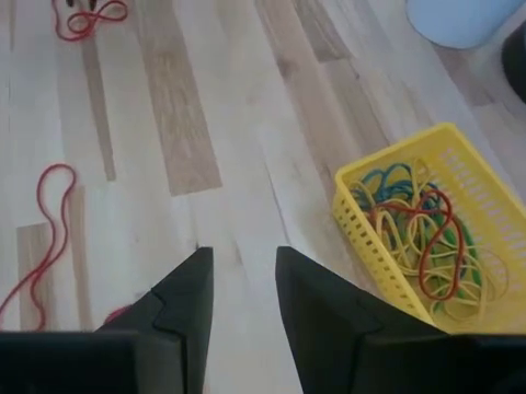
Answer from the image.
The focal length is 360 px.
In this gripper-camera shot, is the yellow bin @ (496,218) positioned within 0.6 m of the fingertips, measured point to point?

yes

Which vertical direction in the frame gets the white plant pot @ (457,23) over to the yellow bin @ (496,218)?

down

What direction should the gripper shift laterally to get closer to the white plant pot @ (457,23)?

right

